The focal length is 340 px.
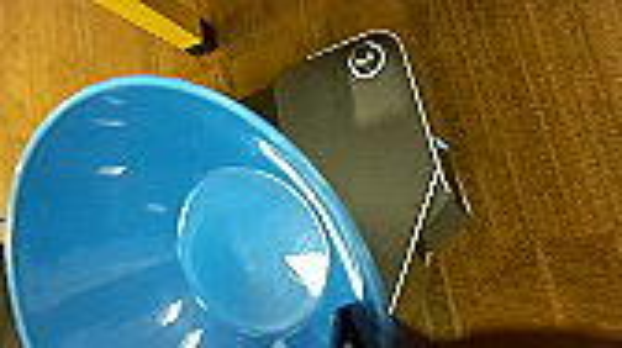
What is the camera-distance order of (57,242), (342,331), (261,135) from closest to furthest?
1. (342,331)
2. (261,135)
3. (57,242)

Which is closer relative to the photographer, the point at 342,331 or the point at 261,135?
the point at 342,331

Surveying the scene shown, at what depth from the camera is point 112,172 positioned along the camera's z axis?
0.173 meters

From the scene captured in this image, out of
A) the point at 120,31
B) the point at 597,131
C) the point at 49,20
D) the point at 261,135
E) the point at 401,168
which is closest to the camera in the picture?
the point at 261,135

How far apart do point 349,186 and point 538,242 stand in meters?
0.432

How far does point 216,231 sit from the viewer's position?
190 mm

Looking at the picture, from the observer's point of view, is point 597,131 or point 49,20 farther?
point 49,20

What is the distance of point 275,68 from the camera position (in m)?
0.900

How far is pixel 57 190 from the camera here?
0.164m

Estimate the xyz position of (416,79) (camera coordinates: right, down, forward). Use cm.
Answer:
(15.7, -14.0, 49.4)

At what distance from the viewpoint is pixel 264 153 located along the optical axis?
0.160 meters

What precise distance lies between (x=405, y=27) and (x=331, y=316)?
73.9 centimetres

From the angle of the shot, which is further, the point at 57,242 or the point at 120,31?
the point at 120,31

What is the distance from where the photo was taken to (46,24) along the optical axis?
1.367 m

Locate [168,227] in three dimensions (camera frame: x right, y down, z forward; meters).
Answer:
(-0.082, 0.031, 0.193)

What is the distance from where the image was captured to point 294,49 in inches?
34.45

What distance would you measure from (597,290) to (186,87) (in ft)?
2.569

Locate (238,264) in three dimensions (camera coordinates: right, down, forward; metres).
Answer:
(-0.040, 0.051, 0.186)

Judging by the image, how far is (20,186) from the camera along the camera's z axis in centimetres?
15.5

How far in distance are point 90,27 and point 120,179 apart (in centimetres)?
139.7

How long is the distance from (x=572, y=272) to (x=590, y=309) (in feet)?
0.231

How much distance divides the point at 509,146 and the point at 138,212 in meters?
0.689

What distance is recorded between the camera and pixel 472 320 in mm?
694
